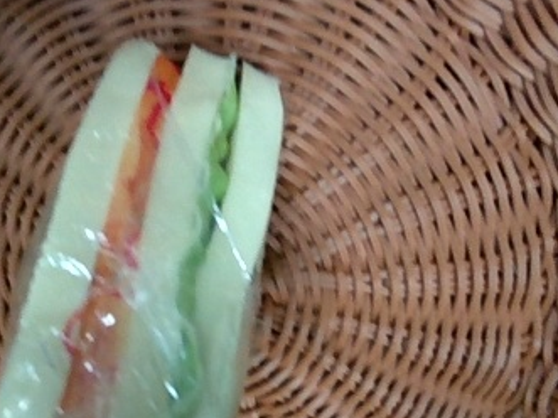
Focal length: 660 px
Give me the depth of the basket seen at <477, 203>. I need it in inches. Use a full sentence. The camera sees the basket seen at <477, 203> at a depth of 8.0 inches.
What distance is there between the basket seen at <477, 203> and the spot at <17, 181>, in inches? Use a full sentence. Measured in 3D, the distance from the basket seen at <477, 203> to the spot at <17, 181> is 5.7 inches.
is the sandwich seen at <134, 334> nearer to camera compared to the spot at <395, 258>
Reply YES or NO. YES
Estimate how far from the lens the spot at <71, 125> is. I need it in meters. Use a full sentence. Measured from the camera, the spot at <71, 125> is 0.198 meters away.
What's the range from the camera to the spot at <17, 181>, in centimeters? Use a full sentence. Along the camera's viewing axis, the spot at <17, 181> is 20.6 centimeters out.
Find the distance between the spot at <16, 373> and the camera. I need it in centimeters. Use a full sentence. In camera coordinates, the spot at <16, 373> has a depth of 12.9 centimeters.
